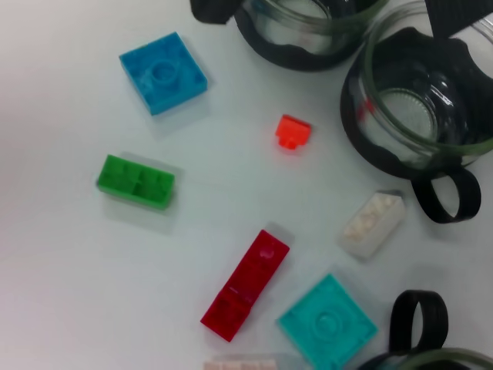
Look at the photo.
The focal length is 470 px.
[request] Quick check: the red block at column 246, row 284 wider than 30 millimeters? Yes or no?
[reply] No.
[request] Tell me how long the red block at column 246, row 284 is, end to end. Answer in millimeters. Digits only.
[reply] 48
[request] Compare the depth of the teal block at column 327, row 321 and the cup at column 427, row 101. Which is farther?
[reply] cup
